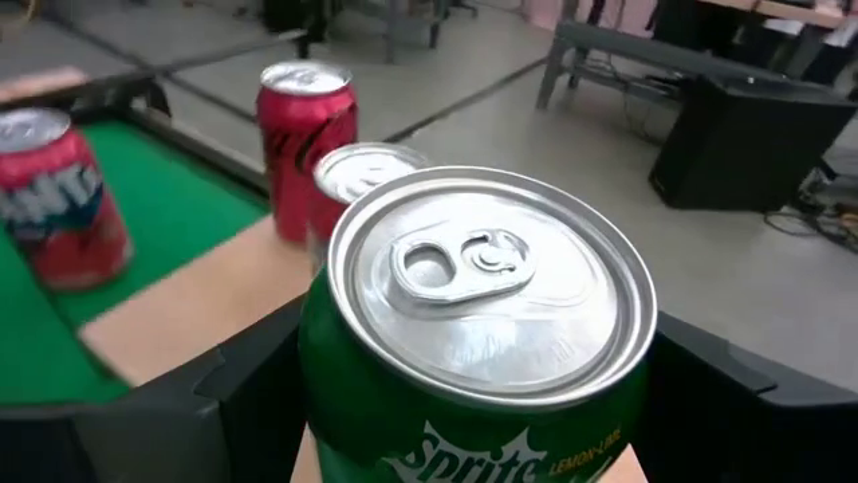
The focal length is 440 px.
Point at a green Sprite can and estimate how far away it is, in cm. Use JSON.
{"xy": [477, 319], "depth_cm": 6.9}
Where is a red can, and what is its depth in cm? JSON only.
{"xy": [60, 219], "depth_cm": 29.1}
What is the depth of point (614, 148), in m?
2.48
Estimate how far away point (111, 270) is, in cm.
33.7
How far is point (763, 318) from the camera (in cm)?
159.3
